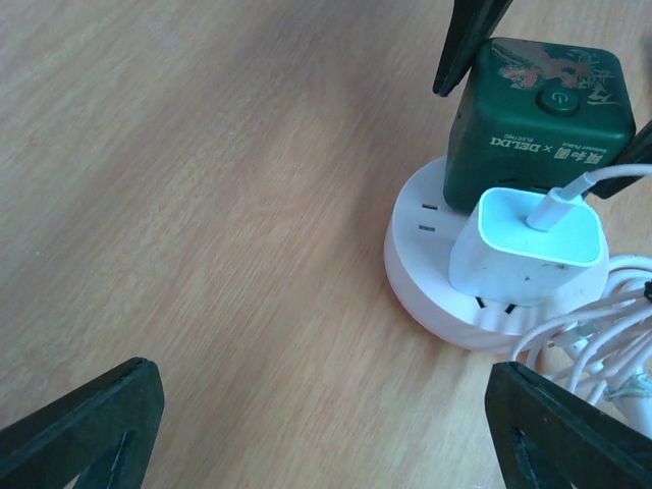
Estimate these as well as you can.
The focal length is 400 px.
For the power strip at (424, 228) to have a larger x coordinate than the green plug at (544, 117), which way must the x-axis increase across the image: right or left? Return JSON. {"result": "left"}
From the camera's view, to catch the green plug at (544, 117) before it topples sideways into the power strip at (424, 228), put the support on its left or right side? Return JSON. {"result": "left"}
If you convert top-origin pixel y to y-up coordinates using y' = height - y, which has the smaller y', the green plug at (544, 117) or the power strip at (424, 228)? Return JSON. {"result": "the power strip"}
